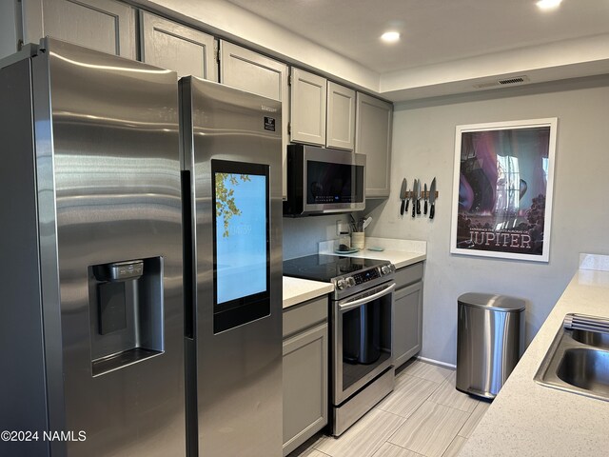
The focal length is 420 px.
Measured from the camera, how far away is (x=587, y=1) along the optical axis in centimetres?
197

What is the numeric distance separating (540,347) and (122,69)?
5.36 ft

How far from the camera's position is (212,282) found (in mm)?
1532

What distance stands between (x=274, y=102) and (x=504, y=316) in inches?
86.3

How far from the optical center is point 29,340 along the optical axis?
120 cm

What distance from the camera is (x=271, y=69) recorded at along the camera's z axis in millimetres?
2352

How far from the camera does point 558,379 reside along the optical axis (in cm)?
124

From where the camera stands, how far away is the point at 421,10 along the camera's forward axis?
2.10 metres

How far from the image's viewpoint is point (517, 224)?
10.3 feet

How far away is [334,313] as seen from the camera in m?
2.39

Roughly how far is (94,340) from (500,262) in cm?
293

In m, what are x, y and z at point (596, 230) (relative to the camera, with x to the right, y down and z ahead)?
(2.00, 0.02, 2.87)

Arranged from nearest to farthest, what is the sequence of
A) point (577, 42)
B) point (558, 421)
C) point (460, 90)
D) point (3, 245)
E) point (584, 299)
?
point (558, 421) → point (3, 245) → point (584, 299) → point (577, 42) → point (460, 90)

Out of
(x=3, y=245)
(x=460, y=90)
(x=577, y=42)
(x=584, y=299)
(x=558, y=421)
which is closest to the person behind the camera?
(x=558, y=421)

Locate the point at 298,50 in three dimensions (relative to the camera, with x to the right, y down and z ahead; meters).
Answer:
(-0.04, -1.04, 2.45)

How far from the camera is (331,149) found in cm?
278

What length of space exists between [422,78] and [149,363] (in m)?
2.70

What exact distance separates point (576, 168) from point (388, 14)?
1.78 metres

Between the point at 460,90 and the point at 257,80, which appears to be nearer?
the point at 257,80

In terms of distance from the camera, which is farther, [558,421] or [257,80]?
[257,80]

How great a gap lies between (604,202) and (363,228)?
1809 millimetres

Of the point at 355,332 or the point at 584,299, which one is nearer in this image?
the point at 584,299

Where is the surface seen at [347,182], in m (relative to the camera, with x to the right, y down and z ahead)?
(0.31, -0.33, 2.97)
